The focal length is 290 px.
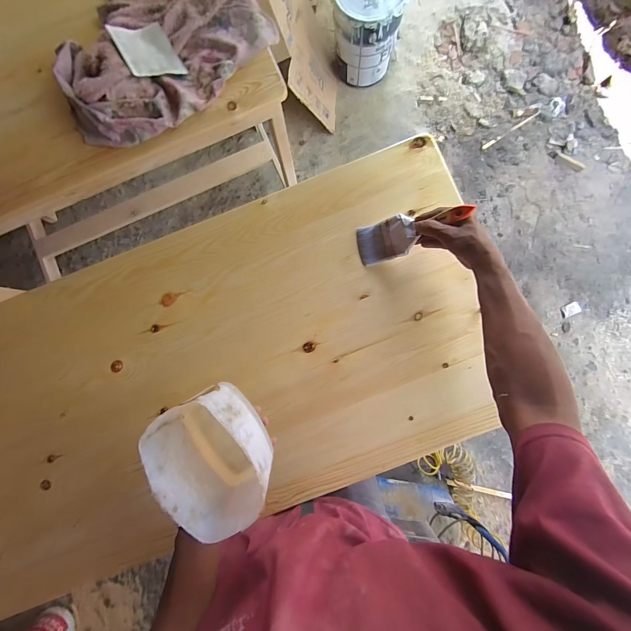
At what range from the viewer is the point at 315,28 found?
134.9 centimetres

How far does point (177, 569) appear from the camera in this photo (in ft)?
1.170

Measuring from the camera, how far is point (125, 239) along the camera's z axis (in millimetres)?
1439

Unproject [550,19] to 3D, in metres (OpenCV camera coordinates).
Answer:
(1.317, -1.661, 1.624)

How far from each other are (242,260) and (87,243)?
4.333 feet

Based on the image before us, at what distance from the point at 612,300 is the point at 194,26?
207.7cm

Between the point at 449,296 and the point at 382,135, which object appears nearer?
the point at 449,296

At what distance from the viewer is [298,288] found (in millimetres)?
582

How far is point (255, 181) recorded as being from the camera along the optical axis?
1.441 metres

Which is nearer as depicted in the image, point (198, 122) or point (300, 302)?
point (300, 302)

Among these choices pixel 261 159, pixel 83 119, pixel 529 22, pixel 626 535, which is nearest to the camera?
pixel 626 535

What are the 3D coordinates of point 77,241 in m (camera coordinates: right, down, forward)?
(-1.157, -0.361, 1.407)

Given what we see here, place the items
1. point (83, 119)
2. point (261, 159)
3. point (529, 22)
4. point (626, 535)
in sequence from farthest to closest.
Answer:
point (529, 22), point (261, 159), point (83, 119), point (626, 535)

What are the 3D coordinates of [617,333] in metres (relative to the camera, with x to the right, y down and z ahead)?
(1.540, 0.091, 1.478)

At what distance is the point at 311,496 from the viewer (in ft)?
1.795

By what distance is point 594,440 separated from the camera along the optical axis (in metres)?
1.345

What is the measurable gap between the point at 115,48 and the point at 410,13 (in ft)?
5.568

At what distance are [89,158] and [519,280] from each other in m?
1.735

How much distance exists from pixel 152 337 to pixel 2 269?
4.862ft

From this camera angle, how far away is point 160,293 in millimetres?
600

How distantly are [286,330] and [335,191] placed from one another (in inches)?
12.03

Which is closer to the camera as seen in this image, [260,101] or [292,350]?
[292,350]

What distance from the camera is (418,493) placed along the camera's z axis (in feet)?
3.810
